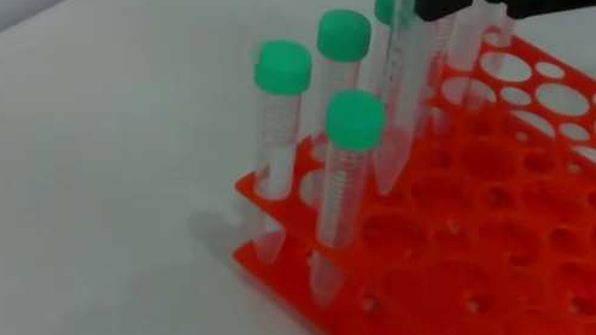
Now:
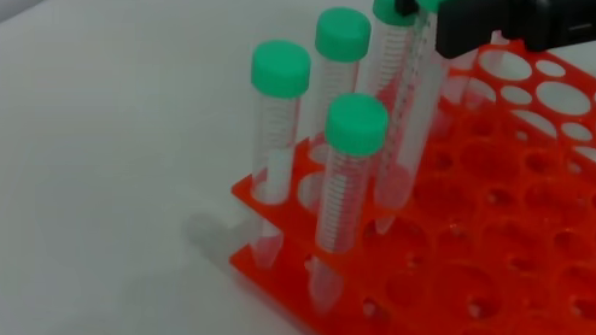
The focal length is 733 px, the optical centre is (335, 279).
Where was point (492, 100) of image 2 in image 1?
[492, 101]
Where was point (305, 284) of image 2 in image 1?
[306, 280]
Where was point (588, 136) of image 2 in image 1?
[585, 136]
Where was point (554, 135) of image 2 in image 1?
[552, 135]
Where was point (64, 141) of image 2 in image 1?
[72, 139]
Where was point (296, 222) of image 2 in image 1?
[297, 217]
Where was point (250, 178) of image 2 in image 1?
[253, 175]
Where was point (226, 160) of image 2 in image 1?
[230, 159]
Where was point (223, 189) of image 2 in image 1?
[227, 186]
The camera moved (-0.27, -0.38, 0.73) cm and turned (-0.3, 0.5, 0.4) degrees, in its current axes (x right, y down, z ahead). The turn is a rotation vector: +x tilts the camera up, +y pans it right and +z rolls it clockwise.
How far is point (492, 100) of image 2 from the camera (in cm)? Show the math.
Same point in image 1: (492, 101)
Lens distortion: small
With the camera's turn undone = (492, 101) rotated by (0.3, -0.5, -0.4) degrees = (484, 96)
Parallax in x = 484 − 492 = -8 px, too small to triangulate
Depth ≈ 38.8 cm
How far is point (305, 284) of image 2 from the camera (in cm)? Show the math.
Same point in image 1: (306, 280)
Lens distortion: small
With the camera's turn undone = (306, 280) rotated by (0.3, -0.5, -0.4) degrees = (300, 276)
Parallax in y = 276 − 284 = -8 px, too small to triangulate
Depth ≈ 32.8 cm
